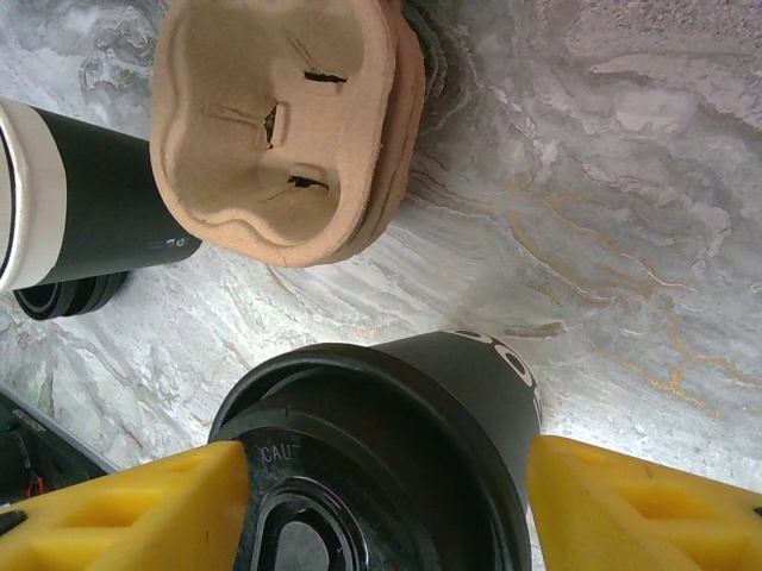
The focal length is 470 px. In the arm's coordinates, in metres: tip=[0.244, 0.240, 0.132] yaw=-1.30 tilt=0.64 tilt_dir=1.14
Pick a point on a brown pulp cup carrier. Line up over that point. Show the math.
Brown pulp cup carrier: at (289, 100)
Going straight down, the gripper lands at: (387, 461)
Offset right in the picture ≈ -0.095 m
Offset up in the picture ≈ 0.115 m
Picture right, in the arm's axes = (cos(yaw), sin(yaw)) = (cos(-1.30), sin(-1.30)) = (0.267, -0.964)
Picture up, in the arm's axes = (-sin(yaw), cos(yaw)) = (0.964, 0.267)
Move = offset right · picture right + offset up · picture up = -0.095 · (0.267, -0.964) + 0.115 · (0.964, 0.267) = (0.085, 0.122) m
Goal = tip + move = (0.244, 0.240) + (0.085, 0.122) = (0.329, 0.362) m
Distance to move = √(0.085² + 0.122²) = 0.149 m
Lined up already (within 0.02 m)? 0.149 ≥ 0.02, so no
